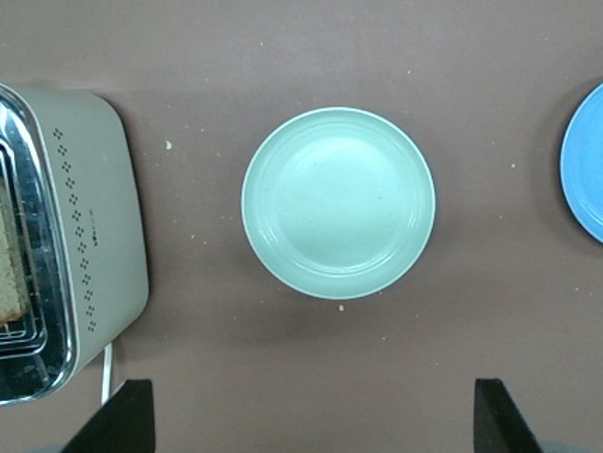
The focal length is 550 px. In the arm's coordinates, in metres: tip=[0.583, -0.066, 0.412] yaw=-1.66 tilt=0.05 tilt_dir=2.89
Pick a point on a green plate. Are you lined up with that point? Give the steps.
Green plate: at (338, 186)
Spot straight below the gripper: (343, 190)
Offset right in the image ≈ -0.006 m
Offset up in the image ≈ 0.004 m
Image right, in the arm's axes = (cos(yaw), sin(yaw)) = (cos(-1.66), sin(-1.66)) = (-0.089, -0.996)
Image up, in the arm's axes = (-sin(yaw), cos(yaw)) = (0.996, -0.089)
Move = offset right × image right + offset up × image up = -0.006 × (-0.089, -0.996) + 0.004 × (0.996, -0.089) = (0.005, 0.006) m
New position = tip + move = (0.583, -0.066) + (0.005, 0.006) = (0.588, -0.060) m
Length of the move = √(0.005² + 0.006²) = 0.008 m
Lined up (within 0.02 m)? 0.008 < 0.02, so yes
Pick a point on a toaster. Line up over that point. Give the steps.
Toaster: at (54, 142)
Spot straight below the gripper: (343, 190)
Offset right in the image ≈ -0.222 m
Offset up in the image ≈ 0.064 m
Image right, in the arm's axes = (cos(yaw), sin(yaw)) = (cos(-1.66), sin(-1.66)) = (-0.089, -0.996)
Image up, in the arm's axes = (-sin(yaw), cos(yaw)) = (0.996, -0.089)
Move = offset right × image right + offset up × image up = -0.222 × (-0.089, -0.996) + 0.064 × (0.996, -0.089) = (0.084, 0.215) m
New position = tip + move = (0.583, -0.066) + (0.084, 0.215) = (0.667, 0.149) m
Length of the move = √(0.084² + 0.215²) = 0.231 m
Lined up to begin with (within 0.02 m)? 0.231 ≥ 0.02, so no
